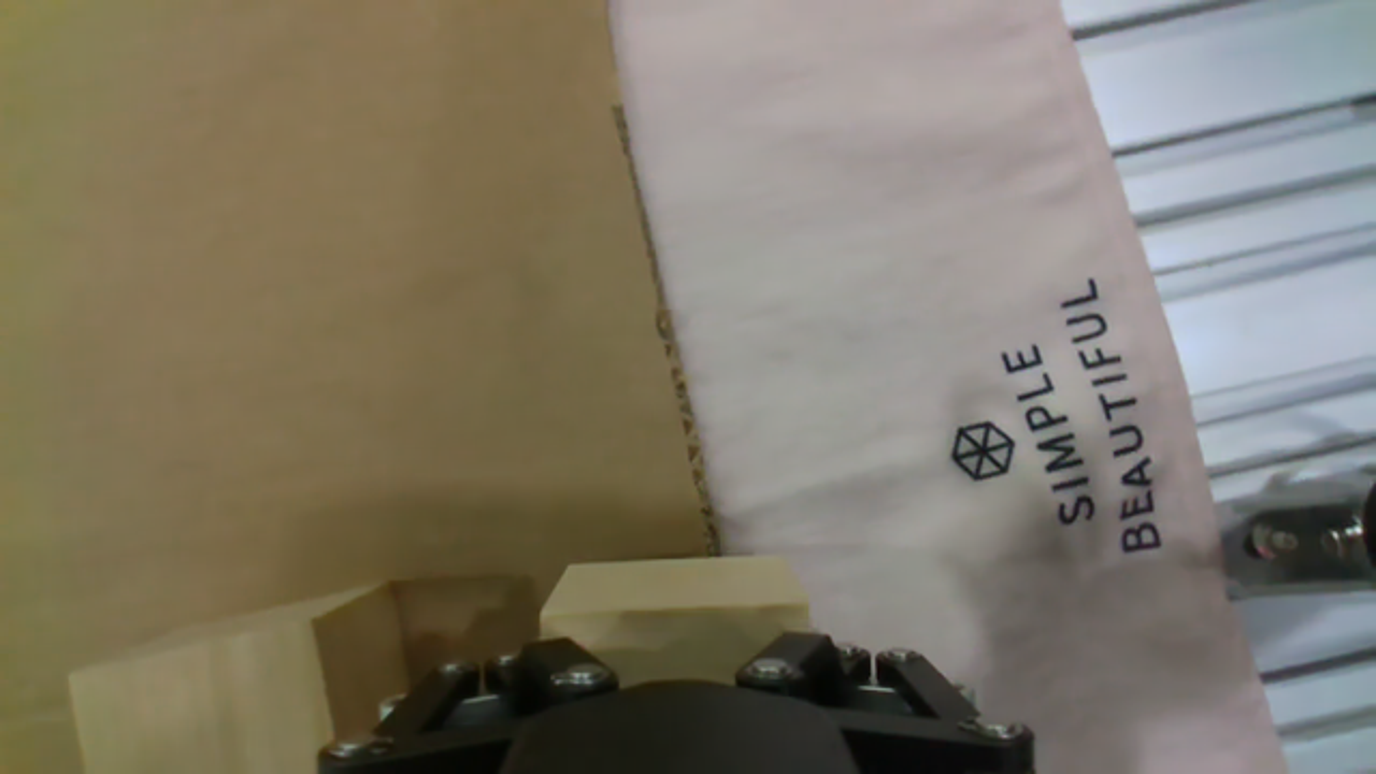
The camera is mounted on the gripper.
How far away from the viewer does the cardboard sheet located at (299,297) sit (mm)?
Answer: 293 mm.
